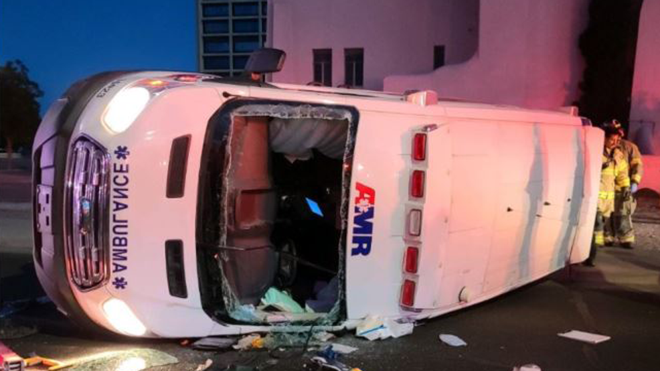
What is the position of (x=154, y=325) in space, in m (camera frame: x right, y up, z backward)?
(-1.08, -0.86, -3.72)

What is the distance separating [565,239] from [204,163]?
3794 mm

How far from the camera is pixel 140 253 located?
3598 mm

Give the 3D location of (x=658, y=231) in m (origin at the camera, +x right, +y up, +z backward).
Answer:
(4.76, -0.66, -8.78)

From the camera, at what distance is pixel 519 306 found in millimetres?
5348

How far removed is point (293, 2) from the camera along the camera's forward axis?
16531 millimetres

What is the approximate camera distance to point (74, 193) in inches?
141

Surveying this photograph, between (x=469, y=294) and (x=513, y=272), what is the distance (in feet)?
2.28

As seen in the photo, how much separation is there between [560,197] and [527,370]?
229cm

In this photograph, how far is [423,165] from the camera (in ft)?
13.4

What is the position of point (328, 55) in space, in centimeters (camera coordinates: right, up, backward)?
(-3, 361, -1681)

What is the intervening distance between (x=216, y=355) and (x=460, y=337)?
5.83ft

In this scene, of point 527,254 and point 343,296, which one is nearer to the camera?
point 343,296

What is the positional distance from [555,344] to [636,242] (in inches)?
178

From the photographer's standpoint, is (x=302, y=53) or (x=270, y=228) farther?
(x=302, y=53)

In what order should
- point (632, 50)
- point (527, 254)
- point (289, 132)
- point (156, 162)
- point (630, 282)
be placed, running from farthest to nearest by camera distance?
point (632, 50), point (630, 282), point (527, 254), point (289, 132), point (156, 162)

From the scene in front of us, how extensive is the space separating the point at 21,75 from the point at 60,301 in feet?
71.5

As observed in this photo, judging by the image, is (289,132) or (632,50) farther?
(632,50)

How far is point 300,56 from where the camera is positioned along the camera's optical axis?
55.2 feet

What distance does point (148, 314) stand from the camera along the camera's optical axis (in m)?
3.69

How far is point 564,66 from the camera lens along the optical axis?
1377 cm

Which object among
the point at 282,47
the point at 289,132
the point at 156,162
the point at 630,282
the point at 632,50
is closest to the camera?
the point at 156,162

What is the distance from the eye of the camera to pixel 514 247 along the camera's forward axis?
5.03 metres
